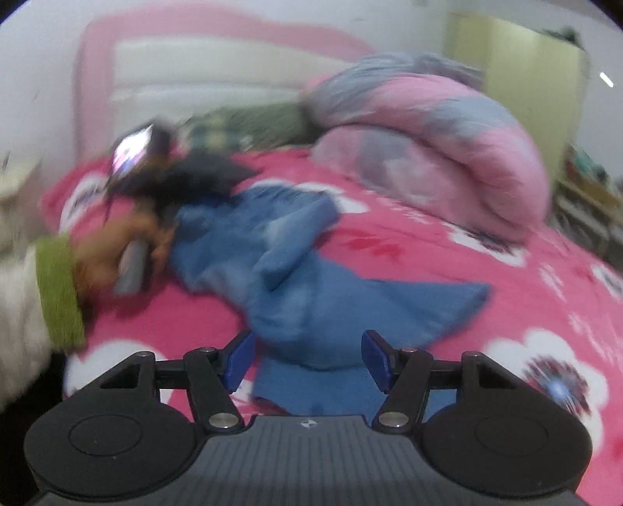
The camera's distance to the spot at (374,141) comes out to 694 mm.
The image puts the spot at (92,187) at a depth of 517 mm.
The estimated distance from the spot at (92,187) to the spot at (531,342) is 899 mm.
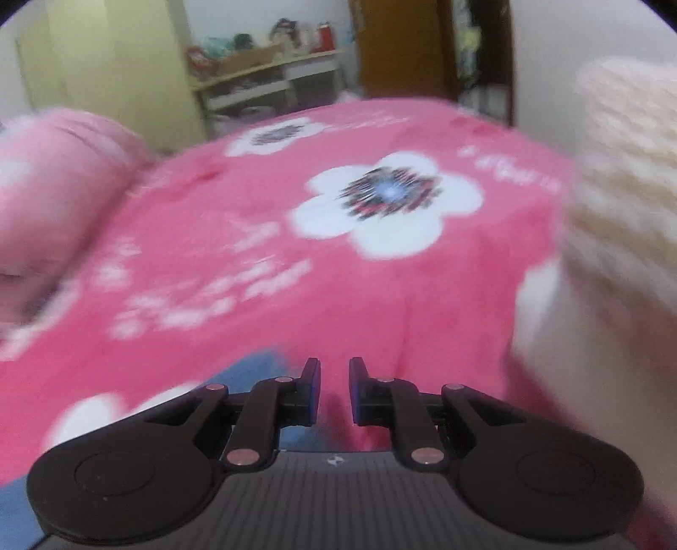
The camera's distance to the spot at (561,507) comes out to 35 mm.
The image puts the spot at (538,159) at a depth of 388 mm.
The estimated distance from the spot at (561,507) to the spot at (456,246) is 255 mm.
